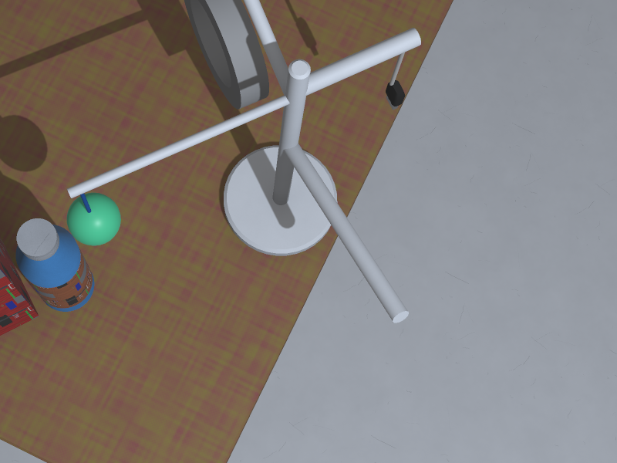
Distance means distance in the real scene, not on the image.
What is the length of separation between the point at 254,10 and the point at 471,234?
1152mm

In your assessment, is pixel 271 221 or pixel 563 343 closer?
pixel 271 221

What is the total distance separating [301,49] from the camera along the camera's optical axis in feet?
3.394

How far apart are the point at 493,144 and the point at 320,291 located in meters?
0.414

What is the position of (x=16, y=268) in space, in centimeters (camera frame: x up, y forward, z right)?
(-3.4, 95.4, -26.2)

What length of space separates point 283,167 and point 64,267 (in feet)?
0.636

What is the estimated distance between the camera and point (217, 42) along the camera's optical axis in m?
0.871

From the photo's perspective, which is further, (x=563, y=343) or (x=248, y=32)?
(x=563, y=343)

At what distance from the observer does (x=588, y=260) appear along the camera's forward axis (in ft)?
6.057

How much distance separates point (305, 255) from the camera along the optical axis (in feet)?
3.202

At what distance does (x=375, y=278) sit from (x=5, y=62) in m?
0.460

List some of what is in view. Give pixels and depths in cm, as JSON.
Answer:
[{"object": "plug", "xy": [395, 94], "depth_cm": 83.0}]

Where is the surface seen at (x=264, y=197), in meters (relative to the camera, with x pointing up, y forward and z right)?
(0.031, 0.974, -0.041)

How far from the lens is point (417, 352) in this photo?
1.779 meters

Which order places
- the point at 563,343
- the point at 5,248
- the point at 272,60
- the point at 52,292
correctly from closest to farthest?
the point at 272,60 < the point at 52,292 < the point at 5,248 < the point at 563,343

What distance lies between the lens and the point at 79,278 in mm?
883

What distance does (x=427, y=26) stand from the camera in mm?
1051

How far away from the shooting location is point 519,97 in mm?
1924
